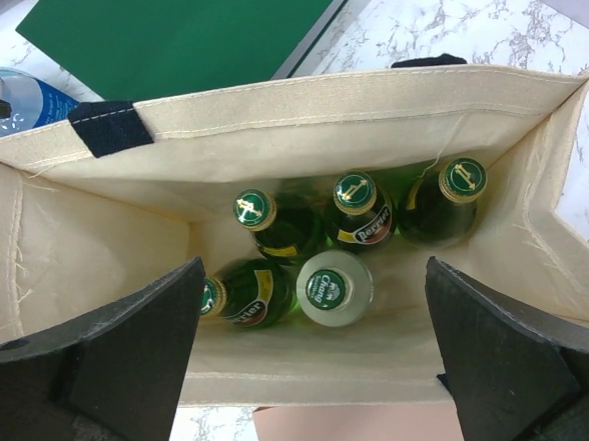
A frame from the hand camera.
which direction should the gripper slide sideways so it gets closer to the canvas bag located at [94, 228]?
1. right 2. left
2

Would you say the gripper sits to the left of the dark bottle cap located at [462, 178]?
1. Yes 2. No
1

